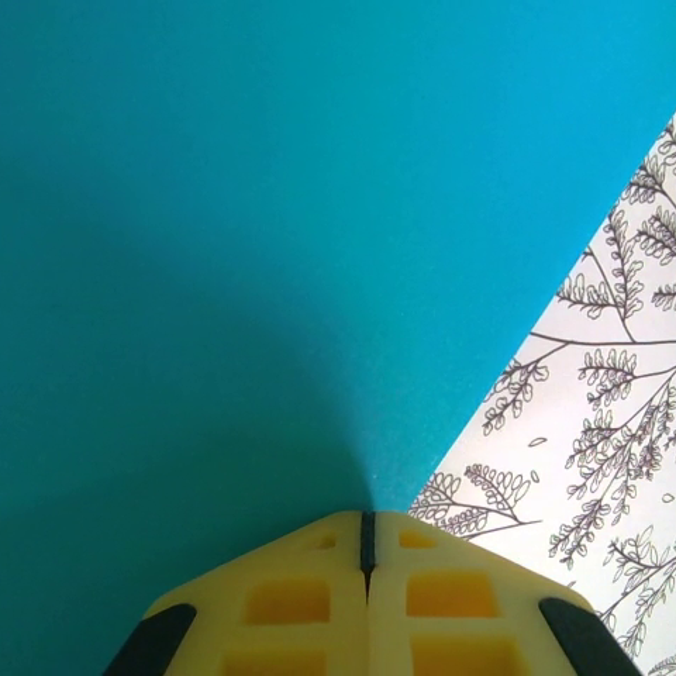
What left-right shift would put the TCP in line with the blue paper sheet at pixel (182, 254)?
2.4 centimeters left

